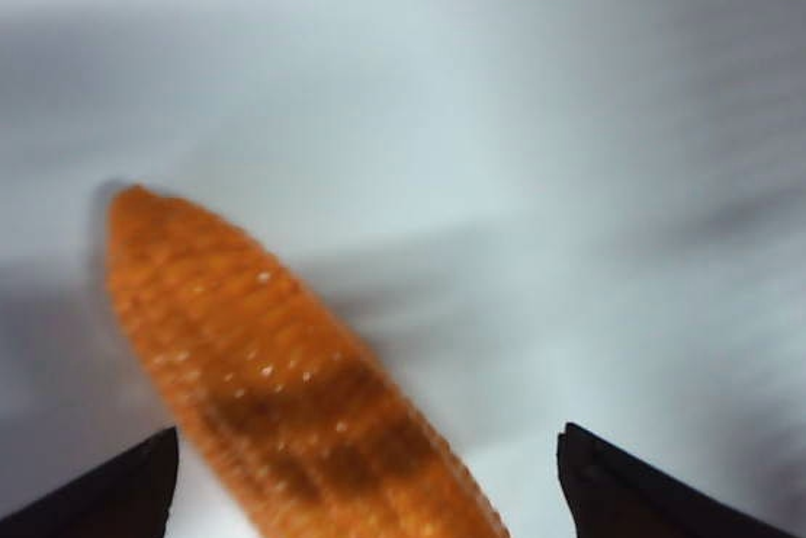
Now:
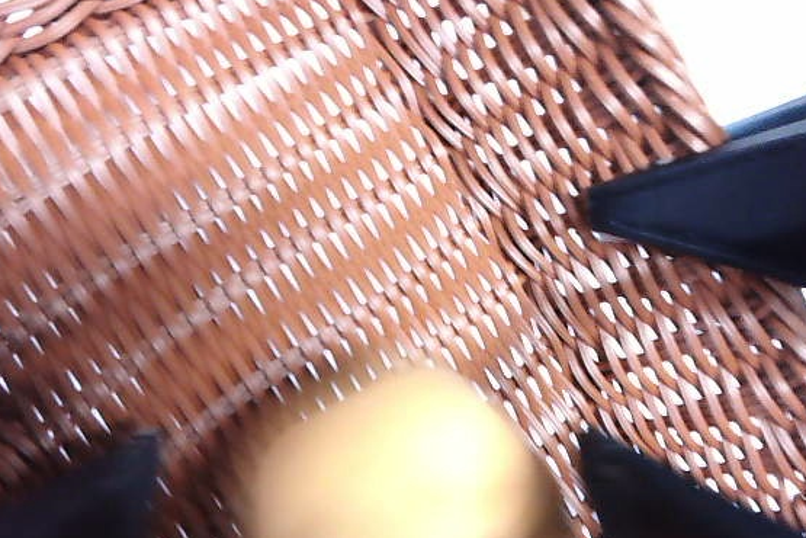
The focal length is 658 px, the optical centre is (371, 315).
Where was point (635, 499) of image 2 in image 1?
on the gripper
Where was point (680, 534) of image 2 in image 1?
on the gripper
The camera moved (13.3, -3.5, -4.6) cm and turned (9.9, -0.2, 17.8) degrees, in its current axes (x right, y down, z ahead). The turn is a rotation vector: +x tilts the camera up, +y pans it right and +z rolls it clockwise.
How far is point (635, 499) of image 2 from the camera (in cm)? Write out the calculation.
Match in image 1: it moves with the camera, so can't triangulate
Depth by eye ≈ 11.0 cm
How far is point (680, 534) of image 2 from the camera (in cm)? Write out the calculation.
Match in image 1: it moves with the camera, so can't triangulate
Depth by eye ≈ 9.8 cm
